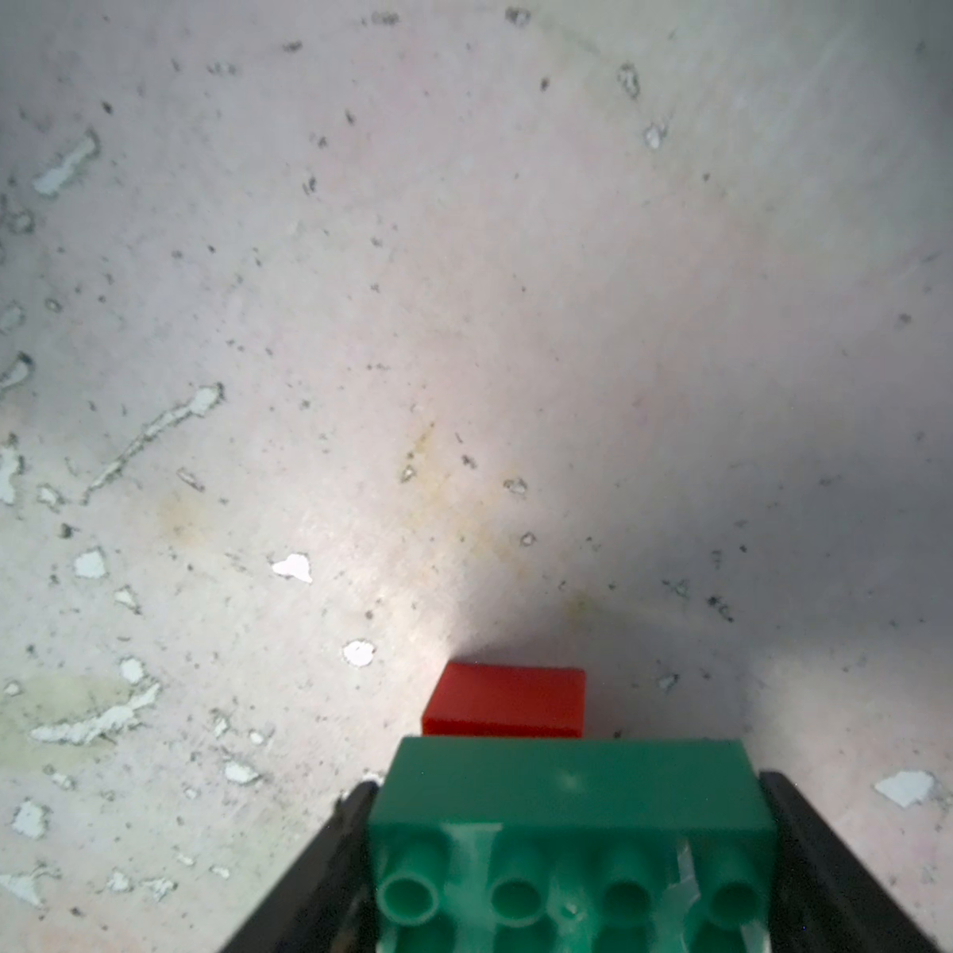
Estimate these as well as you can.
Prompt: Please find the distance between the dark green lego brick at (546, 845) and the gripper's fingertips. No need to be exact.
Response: I'd put it at 19 millimetres.

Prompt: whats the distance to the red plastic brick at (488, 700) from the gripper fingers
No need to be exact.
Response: Roughly 23 millimetres.

